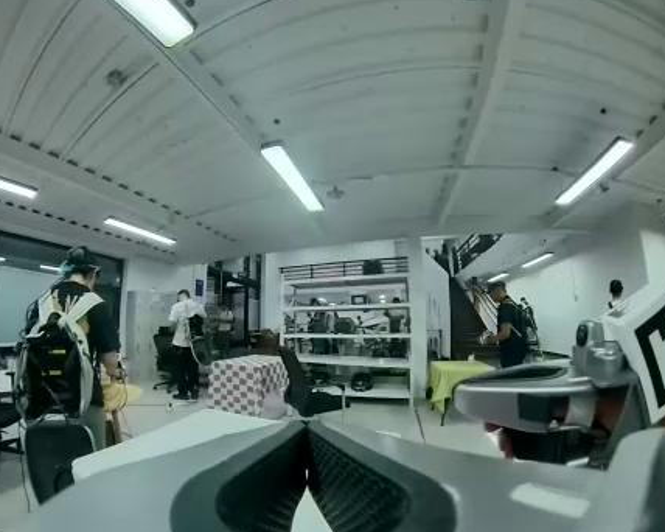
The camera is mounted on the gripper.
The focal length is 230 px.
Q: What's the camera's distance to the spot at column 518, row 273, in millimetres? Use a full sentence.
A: Looking through the camera, the spot at column 518, row 273 is about 4736 millimetres away.
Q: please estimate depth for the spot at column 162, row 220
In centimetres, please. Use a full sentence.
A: The depth of the spot at column 162, row 220 is 297 centimetres.
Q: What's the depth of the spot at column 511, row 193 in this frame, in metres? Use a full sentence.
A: The depth of the spot at column 511, row 193 is 2.93 metres.
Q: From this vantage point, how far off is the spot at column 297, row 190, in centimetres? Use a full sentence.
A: From the viewpoint of this photo, the spot at column 297, row 190 is 240 centimetres away.
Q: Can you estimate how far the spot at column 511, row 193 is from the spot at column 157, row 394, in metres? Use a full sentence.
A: As the crow flies, the spot at column 157, row 394 to the spot at column 511, row 193 is 5.90 metres.
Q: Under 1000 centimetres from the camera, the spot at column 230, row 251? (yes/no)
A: Yes
